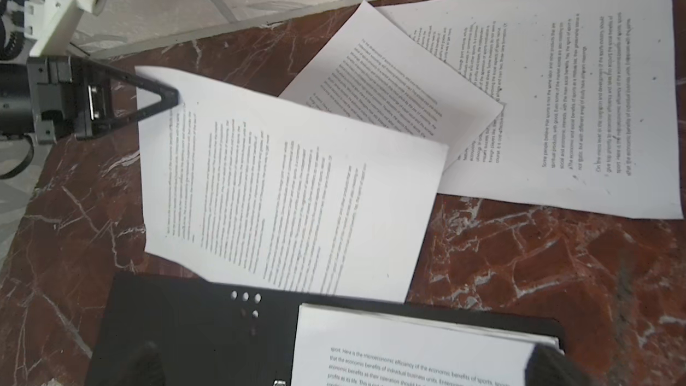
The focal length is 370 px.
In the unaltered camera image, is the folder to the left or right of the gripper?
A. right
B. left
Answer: B. left
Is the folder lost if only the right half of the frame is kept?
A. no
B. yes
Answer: B. yes
